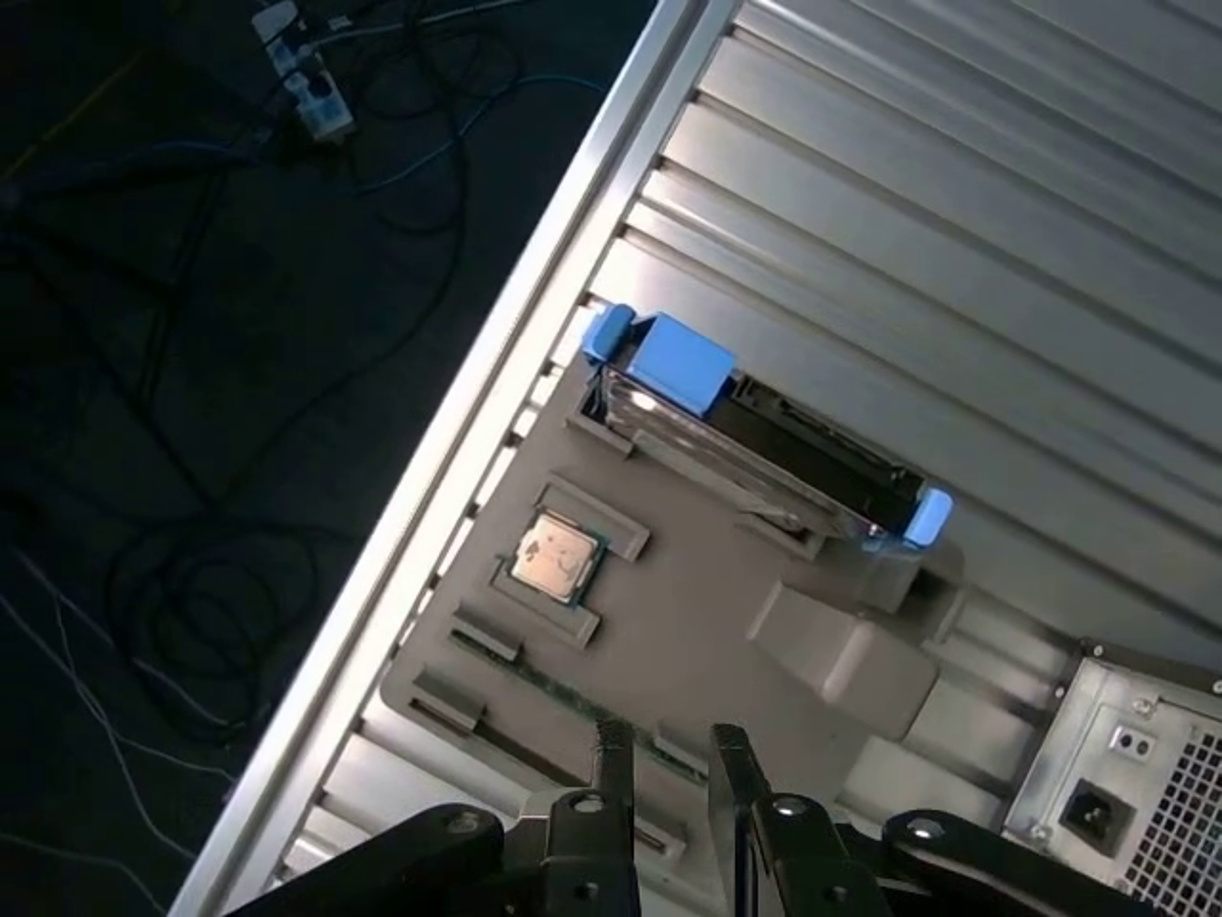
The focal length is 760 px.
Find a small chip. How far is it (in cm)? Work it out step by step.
Position in the image: (554, 562)
Edges: (521, 539), (589, 575)
Span in pixels = √((589 - 521)² + (575 - 539)²) = 77 px
True span ≈ 3.6 cm
Depth = focal length × true span / span in pixels = 760 × 3.6 / 77 = 35.5 cm
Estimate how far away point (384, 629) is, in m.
0.37
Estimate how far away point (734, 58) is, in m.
0.39
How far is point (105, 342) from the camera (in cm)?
119.1
